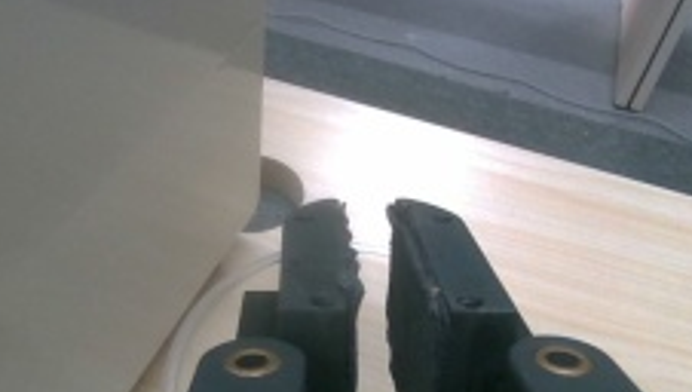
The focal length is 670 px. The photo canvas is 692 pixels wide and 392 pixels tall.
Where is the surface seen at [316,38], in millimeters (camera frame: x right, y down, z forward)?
(-71, -371, 1575)

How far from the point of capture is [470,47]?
1.618 meters

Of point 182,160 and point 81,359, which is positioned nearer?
point 81,359

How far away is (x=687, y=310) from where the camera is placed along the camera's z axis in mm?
274

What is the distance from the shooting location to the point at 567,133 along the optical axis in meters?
1.420

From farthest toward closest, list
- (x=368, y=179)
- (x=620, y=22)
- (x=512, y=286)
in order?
(x=620, y=22), (x=368, y=179), (x=512, y=286)

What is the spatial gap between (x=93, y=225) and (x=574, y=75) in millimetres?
1581

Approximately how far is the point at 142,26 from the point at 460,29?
1618 millimetres

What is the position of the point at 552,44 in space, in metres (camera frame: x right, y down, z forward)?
(0.505, -0.372, 1.676)

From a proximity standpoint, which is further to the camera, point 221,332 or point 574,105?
point 574,105

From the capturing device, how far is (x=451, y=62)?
5.134 ft

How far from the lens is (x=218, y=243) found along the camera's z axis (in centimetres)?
23.3

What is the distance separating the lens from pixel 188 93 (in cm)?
16.8

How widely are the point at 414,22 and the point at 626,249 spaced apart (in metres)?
1.457

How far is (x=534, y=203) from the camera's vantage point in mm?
309

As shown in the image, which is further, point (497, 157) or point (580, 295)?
point (497, 157)

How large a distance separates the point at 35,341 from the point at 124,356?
5.5cm

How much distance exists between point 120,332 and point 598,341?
17.7 cm

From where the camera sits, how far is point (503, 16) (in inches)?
68.97

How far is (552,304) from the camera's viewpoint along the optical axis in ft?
0.877

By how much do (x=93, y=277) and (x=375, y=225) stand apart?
153mm

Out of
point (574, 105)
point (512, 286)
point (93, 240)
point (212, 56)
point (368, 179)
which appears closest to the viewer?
point (93, 240)

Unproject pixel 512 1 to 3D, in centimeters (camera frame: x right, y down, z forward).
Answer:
(44.2, -51.8, 181.3)
